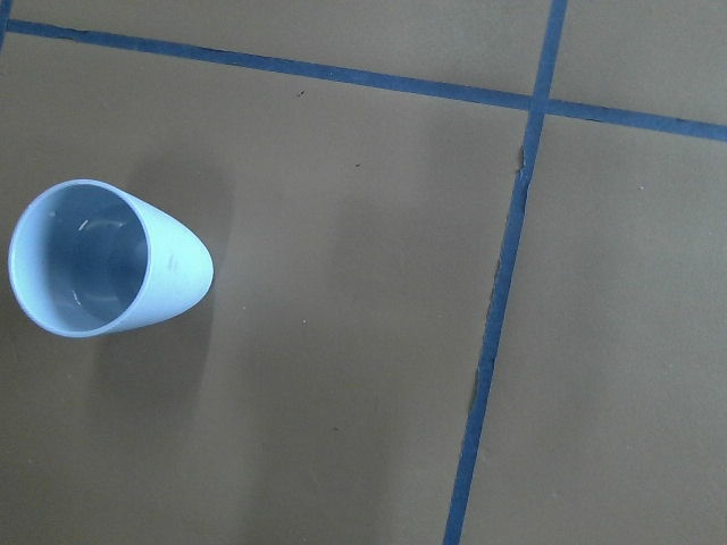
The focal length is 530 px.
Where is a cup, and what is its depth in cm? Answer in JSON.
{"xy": [102, 263], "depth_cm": 33.2}
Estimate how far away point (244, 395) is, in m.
0.353
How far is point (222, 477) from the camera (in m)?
0.351
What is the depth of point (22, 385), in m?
0.372
